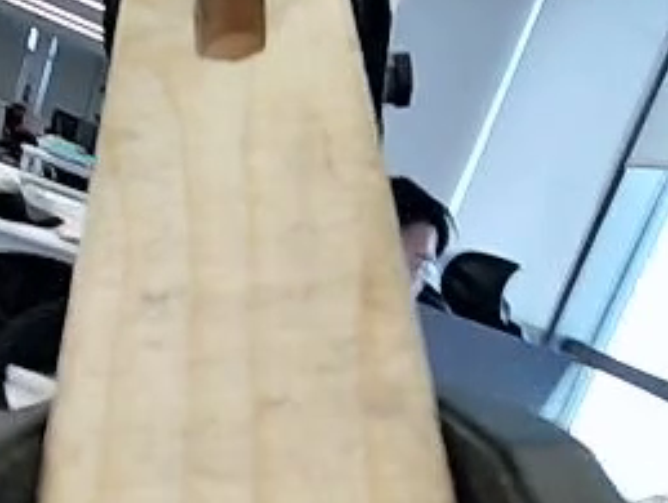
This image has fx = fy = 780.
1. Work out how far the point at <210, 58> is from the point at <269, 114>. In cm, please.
1.6 centimetres
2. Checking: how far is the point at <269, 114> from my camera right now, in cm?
10.8 centimetres
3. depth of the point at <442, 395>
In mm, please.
85 millimetres
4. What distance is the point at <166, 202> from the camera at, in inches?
3.8 inches
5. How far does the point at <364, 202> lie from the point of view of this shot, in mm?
98 millimetres
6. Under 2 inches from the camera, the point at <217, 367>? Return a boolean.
false
